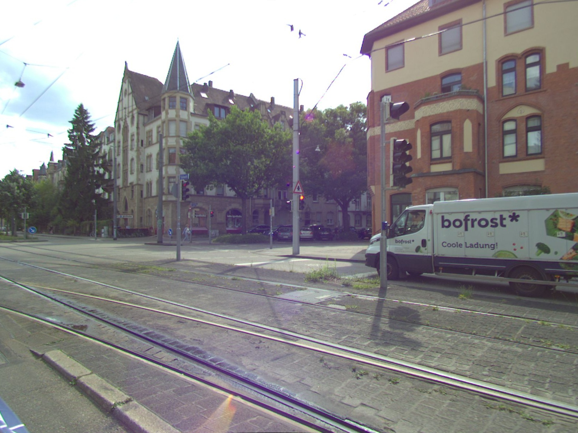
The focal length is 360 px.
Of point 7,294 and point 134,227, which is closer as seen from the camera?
point 7,294

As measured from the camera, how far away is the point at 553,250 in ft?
26.2

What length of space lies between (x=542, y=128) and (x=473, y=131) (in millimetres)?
3194

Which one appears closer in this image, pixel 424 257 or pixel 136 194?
pixel 424 257

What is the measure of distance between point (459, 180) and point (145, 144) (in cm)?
4359

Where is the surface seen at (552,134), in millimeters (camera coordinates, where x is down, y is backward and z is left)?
(-4082, -18996, -13419)

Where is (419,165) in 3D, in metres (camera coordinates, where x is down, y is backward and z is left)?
(-2.93, -21.61, -7.69)

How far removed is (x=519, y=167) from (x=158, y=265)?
1923 cm

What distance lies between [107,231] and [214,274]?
38.9 m

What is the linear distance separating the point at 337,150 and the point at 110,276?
99.0 ft

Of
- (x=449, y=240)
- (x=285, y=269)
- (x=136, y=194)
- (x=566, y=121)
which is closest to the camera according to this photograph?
(x=449, y=240)

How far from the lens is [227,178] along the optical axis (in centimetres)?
3102

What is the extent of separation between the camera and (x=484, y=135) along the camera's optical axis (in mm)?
21033

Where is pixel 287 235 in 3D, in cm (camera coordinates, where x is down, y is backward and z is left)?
(192, -3800, 26)

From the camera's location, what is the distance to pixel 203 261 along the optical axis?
1772 centimetres

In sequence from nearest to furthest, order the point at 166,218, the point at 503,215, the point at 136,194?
1. the point at 503,215
2. the point at 166,218
3. the point at 136,194

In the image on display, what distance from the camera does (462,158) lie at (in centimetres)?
1999

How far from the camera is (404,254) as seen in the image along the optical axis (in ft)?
34.1

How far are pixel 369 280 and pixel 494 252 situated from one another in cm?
362

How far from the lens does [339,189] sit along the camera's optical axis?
128 ft

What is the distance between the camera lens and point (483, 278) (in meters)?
9.00

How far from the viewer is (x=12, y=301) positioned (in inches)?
304

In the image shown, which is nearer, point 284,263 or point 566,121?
point 284,263
